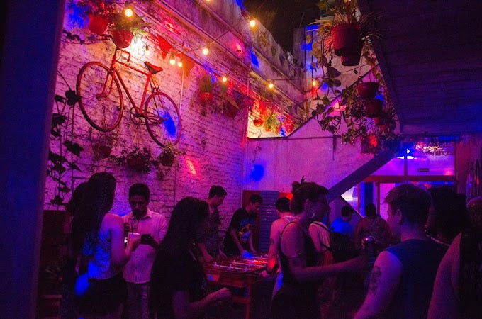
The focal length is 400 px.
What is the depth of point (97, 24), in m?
5.617
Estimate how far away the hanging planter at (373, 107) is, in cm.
500.8
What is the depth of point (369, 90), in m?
4.660
